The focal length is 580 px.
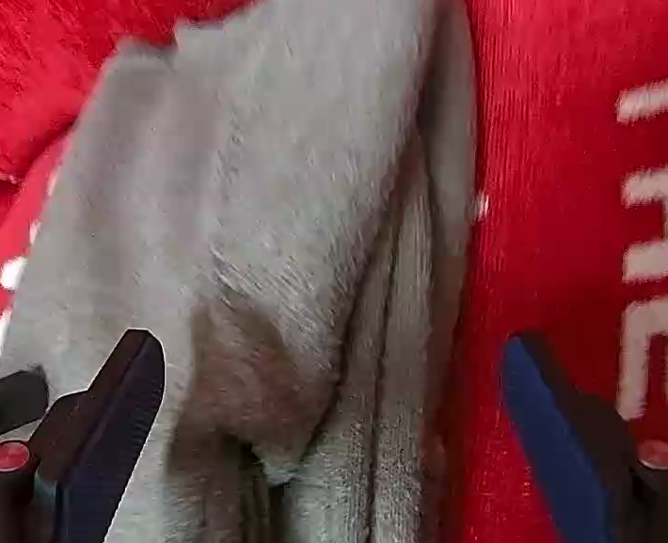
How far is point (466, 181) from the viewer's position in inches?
6.52

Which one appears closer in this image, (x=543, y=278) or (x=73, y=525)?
(x=73, y=525)

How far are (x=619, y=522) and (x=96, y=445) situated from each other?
0.256 ft

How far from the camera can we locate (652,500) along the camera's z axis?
68 millimetres

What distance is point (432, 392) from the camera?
0.14 metres

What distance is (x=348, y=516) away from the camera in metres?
0.12

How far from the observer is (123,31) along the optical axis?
299 mm

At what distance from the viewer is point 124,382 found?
10.1 centimetres

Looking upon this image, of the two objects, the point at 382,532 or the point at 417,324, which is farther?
the point at 417,324

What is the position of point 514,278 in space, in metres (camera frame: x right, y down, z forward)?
(0.048, 0.003, 0.150)

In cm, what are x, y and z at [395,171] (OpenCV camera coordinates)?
(1.6, -2.6, 15.1)

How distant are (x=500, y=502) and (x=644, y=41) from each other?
137 millimetres

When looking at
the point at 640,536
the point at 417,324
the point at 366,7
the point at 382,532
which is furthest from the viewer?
the point at 366,7

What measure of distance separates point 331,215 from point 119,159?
0.14m

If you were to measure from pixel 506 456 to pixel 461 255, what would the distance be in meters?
0.06

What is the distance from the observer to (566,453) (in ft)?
0.28

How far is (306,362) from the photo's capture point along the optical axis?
13.3 cm

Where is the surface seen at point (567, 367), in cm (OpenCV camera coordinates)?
(5.6, 2.5, 13.2)

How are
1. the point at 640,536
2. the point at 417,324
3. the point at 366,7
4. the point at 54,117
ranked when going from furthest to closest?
the point at 54,117 > the point at 366,7 > the point at 417,324 > the point at 640,536

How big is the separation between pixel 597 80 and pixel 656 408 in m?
0.10

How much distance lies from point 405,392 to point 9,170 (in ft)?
1.69

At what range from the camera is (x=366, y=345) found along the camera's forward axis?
0.458 ft

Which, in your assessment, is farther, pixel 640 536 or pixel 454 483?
pixel 454 483
